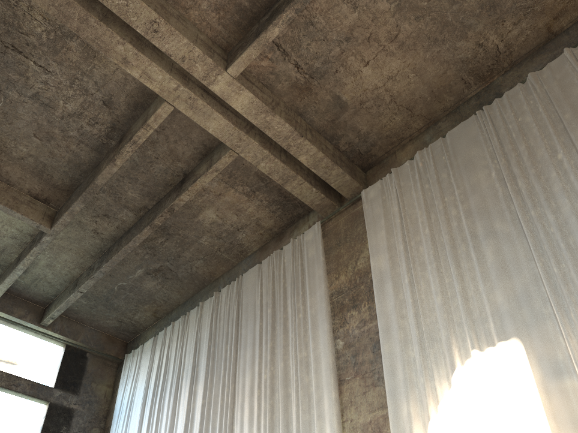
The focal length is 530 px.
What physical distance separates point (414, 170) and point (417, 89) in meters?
1.41

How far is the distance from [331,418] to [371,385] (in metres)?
0.83

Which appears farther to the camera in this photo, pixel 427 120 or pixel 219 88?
pixel 427 120

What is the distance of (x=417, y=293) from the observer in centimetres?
799

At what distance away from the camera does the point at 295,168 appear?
10390 mm

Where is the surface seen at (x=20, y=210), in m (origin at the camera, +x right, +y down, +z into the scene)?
(-5.56, -0.12, 11.08)

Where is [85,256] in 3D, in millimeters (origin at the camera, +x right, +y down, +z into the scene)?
(-4933, 983, 12805)

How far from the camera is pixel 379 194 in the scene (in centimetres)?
1001

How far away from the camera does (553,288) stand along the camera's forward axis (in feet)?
21.2

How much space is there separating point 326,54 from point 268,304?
4858 mm

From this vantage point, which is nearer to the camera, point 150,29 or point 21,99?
point 150,29

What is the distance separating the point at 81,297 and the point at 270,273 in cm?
583

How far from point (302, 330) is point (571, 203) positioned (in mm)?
4871

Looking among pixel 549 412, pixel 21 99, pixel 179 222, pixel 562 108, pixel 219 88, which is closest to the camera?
pixel 549 412

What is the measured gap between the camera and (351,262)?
985 centimetres

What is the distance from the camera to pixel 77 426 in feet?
43.9

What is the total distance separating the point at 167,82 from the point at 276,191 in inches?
132

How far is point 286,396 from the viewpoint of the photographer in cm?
897

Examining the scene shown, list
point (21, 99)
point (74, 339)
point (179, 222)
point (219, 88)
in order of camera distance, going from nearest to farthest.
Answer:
point (219, 88) < point (21, 99) < point (179, 222) < point (74, 339)

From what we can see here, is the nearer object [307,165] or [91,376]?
[307,165]

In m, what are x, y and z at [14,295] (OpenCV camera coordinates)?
(-7.28, 2.08, 13.87)

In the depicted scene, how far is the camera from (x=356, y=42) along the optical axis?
9.11 metres

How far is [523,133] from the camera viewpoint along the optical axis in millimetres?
8240
